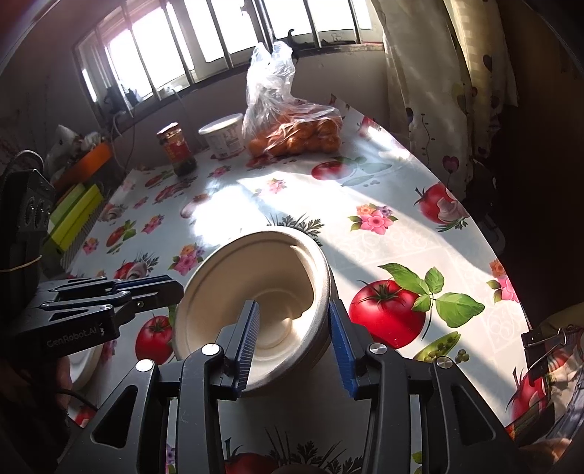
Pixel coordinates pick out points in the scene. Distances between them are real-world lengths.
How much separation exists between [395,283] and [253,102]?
42.5cm

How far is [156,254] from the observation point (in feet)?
1.032

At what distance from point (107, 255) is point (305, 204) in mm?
428

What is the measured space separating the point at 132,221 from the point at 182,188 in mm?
147

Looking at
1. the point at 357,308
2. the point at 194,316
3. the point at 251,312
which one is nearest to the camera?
the point at 251,312

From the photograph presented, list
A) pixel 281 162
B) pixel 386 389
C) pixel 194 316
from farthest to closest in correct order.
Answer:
pixel 281 162
pixel 194 316
pixel 386 389

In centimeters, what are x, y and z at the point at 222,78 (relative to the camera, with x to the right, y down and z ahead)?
(-22.0, -51.1, 56.9)

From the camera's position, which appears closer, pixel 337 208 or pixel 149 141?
pixel 337 208

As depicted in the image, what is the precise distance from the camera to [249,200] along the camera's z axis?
34.9cm

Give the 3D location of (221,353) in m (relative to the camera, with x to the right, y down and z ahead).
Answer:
(-0.025, 0.041, 0.070)

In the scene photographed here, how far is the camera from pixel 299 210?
0.301 metres

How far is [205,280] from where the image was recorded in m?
0.180

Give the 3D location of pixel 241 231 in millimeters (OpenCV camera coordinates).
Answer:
(-67, -8, 298)

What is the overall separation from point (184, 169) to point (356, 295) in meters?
0.520

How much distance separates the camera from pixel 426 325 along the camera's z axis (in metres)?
0.155

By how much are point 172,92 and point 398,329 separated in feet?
2.837

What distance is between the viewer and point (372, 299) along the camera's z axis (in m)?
0.188

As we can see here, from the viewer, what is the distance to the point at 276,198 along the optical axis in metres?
0.335

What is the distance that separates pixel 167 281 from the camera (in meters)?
0.150

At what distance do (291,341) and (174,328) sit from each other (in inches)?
3.57

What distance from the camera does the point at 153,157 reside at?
0.698 m

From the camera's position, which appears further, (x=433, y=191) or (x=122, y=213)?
(x=122, y=213)
